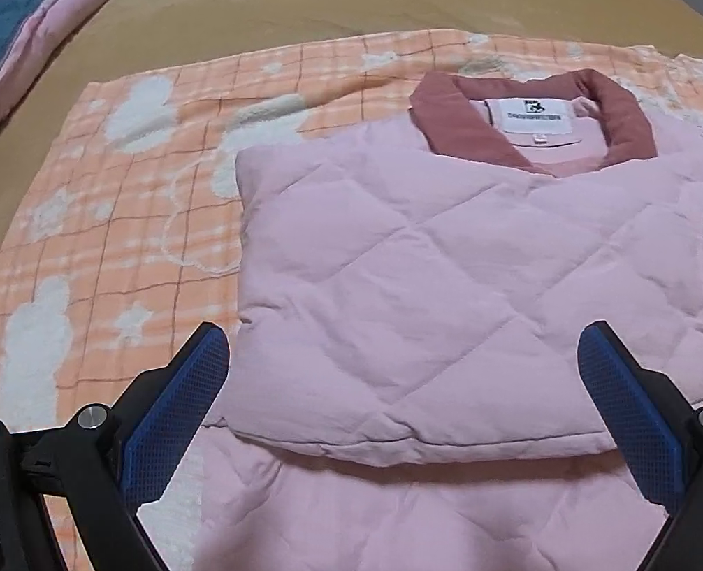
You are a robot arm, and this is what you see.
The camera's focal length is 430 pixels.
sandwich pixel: no sandwich in this image
d(the pink quilted jacket at x=472, y=269, the surface at x=634, y=18) (metres): 0.71
orange checked blanket visible: yes
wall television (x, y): no wall television in view
the surface at x=258, y=419 observed depth (metres): 0.21
camera-to-surface at x=517, y=364 distance (metres): 0.19
